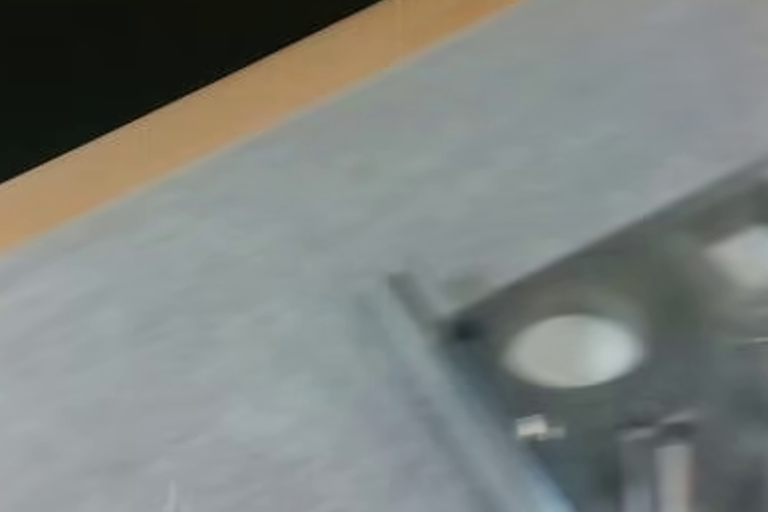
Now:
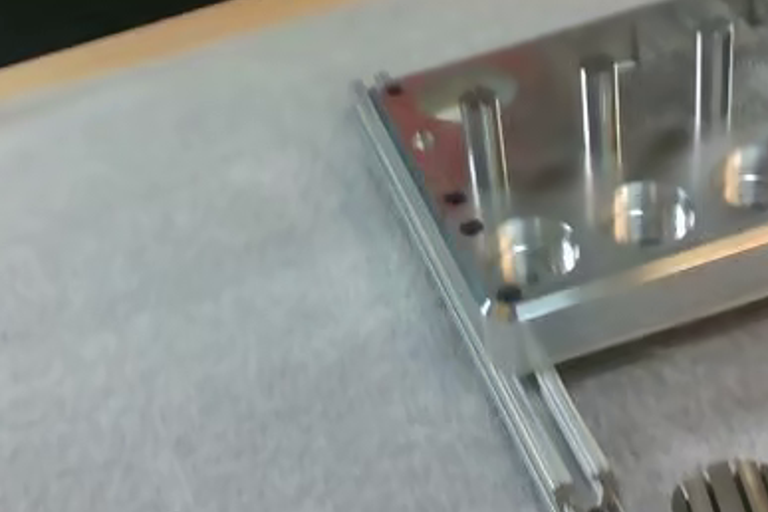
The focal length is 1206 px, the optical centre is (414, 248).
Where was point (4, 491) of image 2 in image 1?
out of view
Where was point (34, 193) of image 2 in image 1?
out of view
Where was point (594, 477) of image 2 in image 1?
out of view
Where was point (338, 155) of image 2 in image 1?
[370, 380]
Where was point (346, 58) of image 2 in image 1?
[338, 206]
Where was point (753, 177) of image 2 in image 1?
out of view
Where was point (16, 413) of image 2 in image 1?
out of view
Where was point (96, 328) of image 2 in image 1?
out of view
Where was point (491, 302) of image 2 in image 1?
out of view
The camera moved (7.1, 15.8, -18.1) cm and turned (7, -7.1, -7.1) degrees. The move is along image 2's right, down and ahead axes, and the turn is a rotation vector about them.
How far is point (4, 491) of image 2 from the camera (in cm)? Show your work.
Same point in image 1: out of view, so can't triangulate
Depth ≈ 49.8 cm
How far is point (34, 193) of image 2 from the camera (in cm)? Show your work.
Same point in image 1: out of view, so can't triangulate
Depth ≈ 65.2 cm
